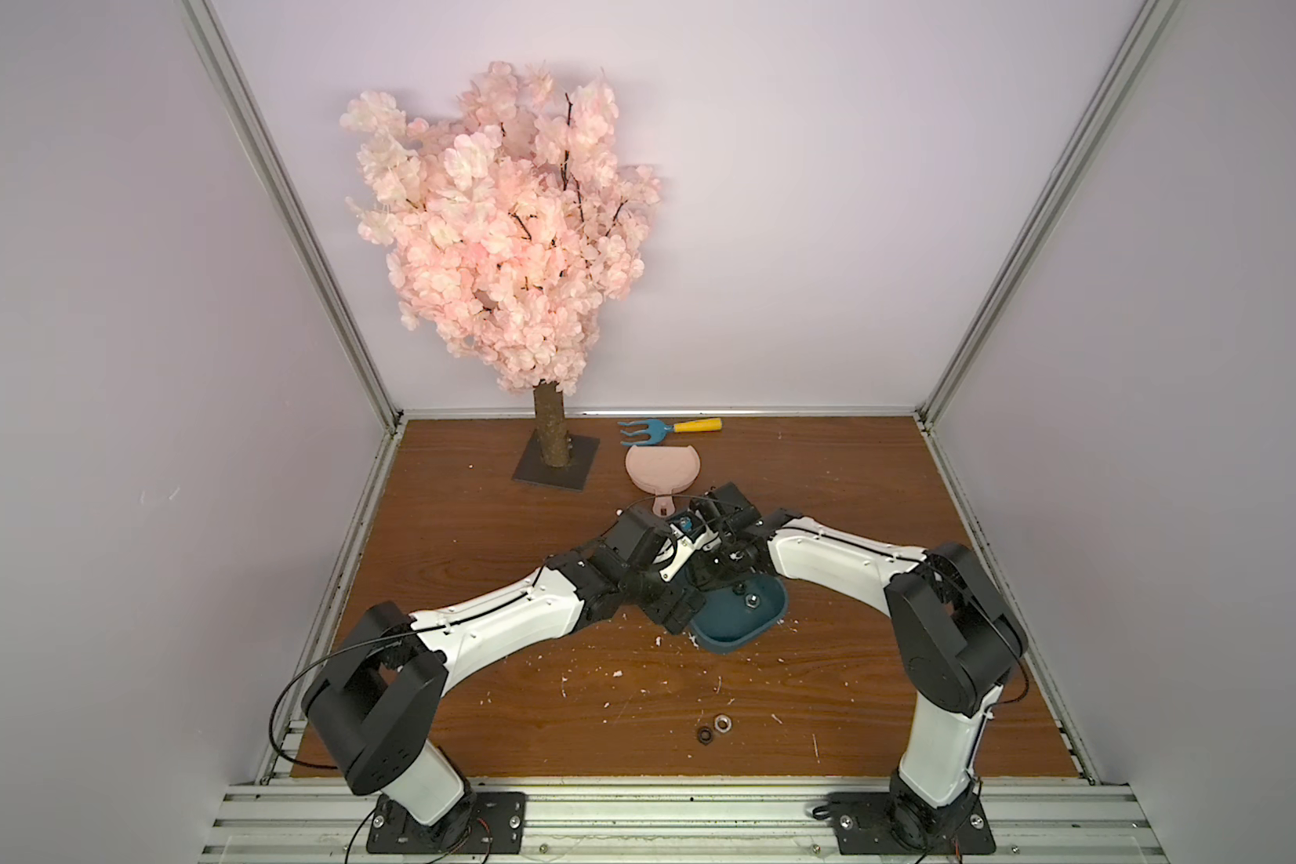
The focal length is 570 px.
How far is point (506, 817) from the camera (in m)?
0.754
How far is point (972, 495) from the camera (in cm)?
113.9
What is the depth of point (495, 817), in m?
0.754
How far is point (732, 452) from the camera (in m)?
1.151
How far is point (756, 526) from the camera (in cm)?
70.7
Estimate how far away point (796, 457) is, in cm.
115.8
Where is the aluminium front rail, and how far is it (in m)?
(573, 822), 0.767 m
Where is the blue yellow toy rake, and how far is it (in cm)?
(651, 433), 119.3 cm
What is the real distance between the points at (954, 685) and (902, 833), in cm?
36.1
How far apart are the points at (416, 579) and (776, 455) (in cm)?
73.0
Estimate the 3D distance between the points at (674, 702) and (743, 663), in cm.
12.6
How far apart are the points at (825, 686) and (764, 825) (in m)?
0.217
